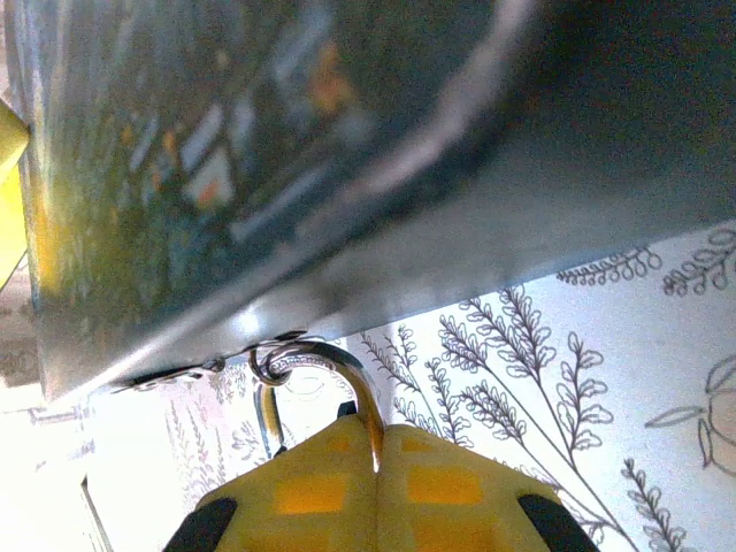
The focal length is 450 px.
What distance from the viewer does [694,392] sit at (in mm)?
72

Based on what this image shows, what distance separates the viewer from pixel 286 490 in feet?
0.22

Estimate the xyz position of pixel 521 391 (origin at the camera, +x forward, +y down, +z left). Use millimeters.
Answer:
(96, 25, -32)

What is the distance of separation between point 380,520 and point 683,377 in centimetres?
5.4

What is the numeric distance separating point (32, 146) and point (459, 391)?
0.12 meters

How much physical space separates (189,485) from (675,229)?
0.950 feet

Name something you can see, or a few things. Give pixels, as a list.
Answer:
- padlock (351,385)
- small ring (266,370)
- silvery shackle (328,358)

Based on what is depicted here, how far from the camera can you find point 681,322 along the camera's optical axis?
73 mm

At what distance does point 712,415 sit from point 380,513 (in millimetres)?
54

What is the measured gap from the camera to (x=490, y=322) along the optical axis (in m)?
0.10

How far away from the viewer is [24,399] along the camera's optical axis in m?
0.61

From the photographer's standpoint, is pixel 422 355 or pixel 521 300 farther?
pixel 422 355

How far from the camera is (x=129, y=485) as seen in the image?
399 mm

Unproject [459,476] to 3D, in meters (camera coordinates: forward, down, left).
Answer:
(0.071, 0.032, -0.014)

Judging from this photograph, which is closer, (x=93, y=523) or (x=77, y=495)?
(x=93, y=523)

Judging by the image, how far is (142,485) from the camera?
1.185 feet

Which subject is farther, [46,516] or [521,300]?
[46,516]

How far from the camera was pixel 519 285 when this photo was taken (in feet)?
0.31
